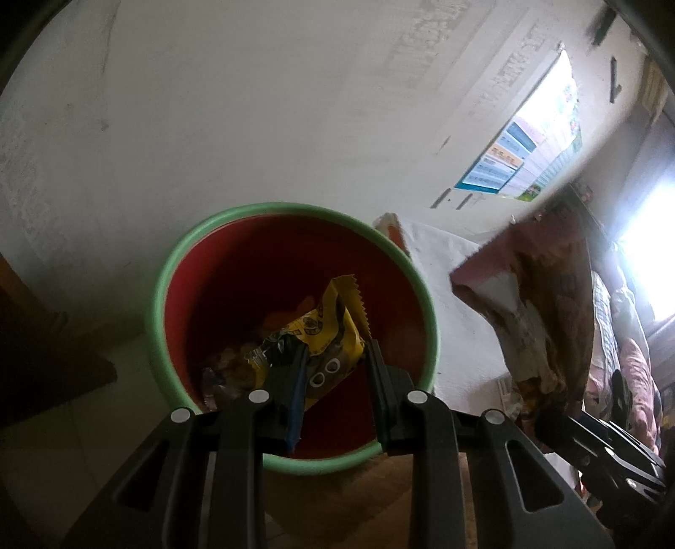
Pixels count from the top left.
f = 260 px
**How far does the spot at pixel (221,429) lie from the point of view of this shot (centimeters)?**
6.6 cm or so.

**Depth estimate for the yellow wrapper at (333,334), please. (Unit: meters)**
0.114 m.

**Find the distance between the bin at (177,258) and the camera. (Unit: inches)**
I'd estimate 6.4 in.

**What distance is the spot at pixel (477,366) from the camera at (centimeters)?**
I'd say 26.6 cm.

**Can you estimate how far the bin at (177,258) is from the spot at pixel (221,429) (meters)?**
roughly 0.142 m

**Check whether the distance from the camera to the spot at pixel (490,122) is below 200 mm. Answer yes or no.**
no

